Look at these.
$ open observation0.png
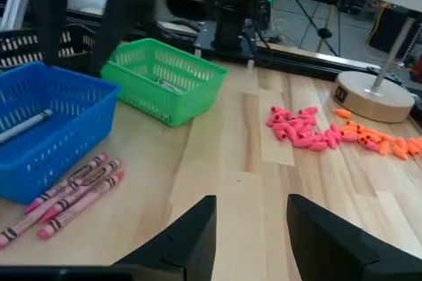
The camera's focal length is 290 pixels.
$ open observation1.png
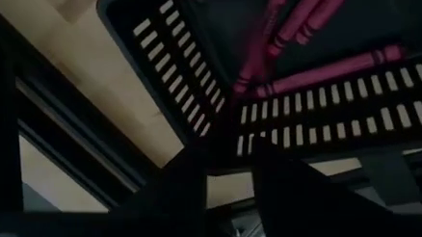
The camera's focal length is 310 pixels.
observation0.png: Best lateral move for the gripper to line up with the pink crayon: left.
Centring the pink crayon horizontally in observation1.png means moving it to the left.
